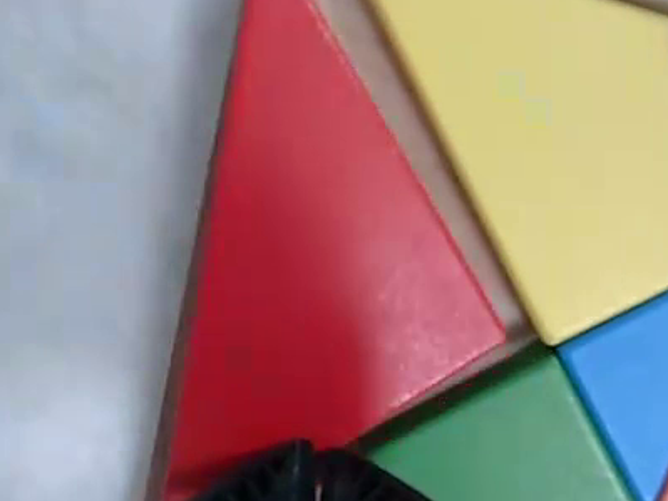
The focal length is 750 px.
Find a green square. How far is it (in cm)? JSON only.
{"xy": [508, 463], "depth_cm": 12.2}
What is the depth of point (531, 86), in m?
0.103
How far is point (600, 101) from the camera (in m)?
0.103
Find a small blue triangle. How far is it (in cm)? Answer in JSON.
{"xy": [652, 371], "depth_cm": 11.6}
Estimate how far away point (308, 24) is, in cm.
10.1
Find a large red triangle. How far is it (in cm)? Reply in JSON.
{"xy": [317, 294], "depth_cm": 11.4}
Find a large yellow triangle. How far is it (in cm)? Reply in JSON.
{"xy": [616, 128], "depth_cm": 10.5}
